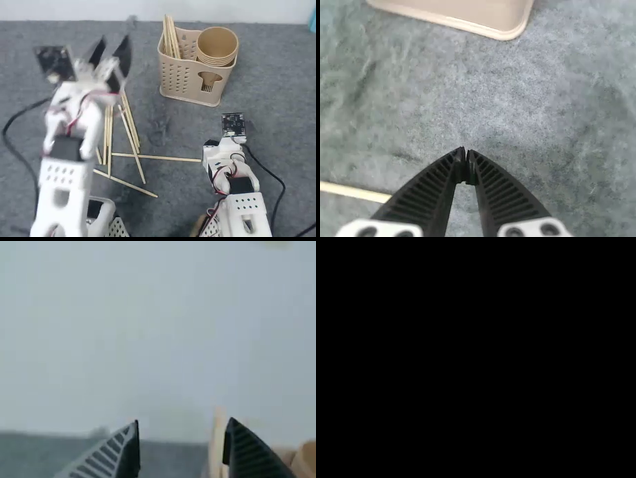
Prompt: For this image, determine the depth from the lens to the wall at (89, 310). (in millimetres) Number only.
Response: 418

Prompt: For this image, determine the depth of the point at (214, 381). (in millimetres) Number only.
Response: 483

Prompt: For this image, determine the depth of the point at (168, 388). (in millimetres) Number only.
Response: 488

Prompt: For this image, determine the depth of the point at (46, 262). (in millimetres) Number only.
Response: 385

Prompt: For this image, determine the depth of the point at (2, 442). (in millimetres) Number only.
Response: 402

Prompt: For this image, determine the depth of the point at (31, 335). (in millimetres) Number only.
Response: 430

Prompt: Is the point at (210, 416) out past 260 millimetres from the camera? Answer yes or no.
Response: Yes

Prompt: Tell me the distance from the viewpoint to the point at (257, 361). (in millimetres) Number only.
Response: 468

